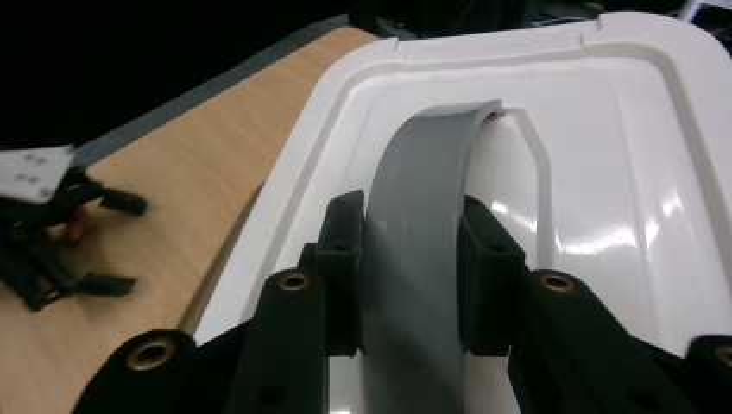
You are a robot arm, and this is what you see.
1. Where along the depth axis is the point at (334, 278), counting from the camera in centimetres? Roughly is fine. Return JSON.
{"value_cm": 8}
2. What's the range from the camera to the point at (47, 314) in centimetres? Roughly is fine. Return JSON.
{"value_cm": 34}
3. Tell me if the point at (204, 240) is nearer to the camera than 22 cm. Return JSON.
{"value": false}
